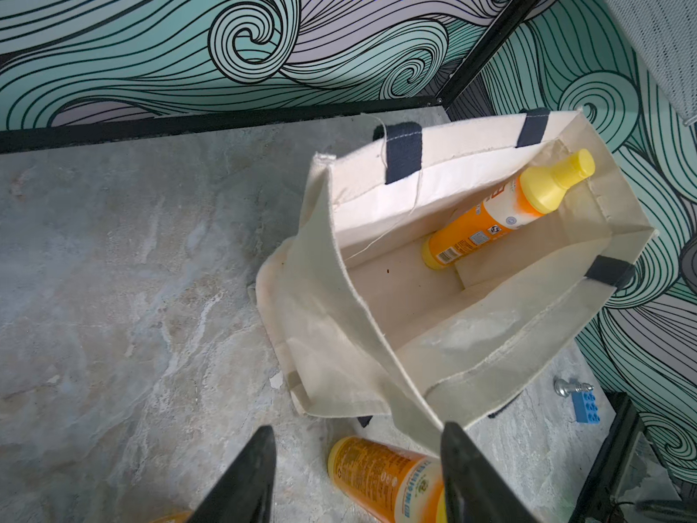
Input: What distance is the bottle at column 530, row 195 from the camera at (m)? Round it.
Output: 0.32
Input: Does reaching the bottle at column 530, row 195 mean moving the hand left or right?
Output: right
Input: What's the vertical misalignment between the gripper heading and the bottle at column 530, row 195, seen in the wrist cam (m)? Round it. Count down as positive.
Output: -0.01
